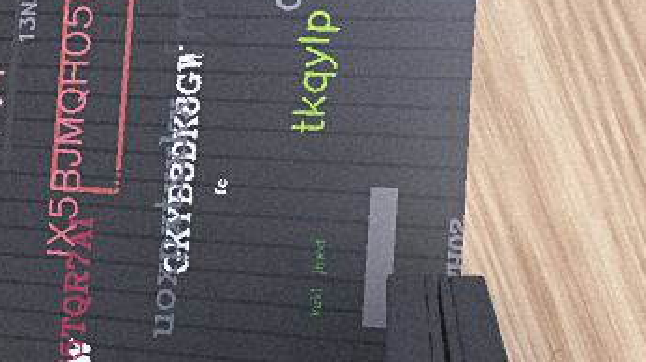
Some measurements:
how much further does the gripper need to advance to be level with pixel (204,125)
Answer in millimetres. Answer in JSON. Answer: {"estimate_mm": 80}
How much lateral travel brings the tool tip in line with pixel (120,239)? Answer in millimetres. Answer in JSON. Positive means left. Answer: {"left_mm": 100}
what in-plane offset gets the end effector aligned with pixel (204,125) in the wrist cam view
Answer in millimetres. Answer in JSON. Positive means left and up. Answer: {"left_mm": 71, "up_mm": 20}
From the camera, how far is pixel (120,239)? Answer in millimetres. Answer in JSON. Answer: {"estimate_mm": 195}
